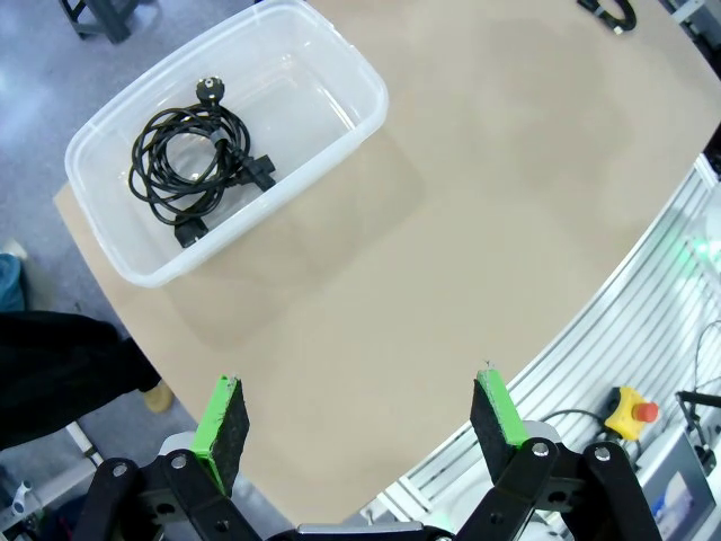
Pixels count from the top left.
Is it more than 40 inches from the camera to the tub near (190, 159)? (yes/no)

no

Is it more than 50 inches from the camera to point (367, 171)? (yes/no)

no

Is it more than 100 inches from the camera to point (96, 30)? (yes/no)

no

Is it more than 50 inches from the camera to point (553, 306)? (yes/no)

no

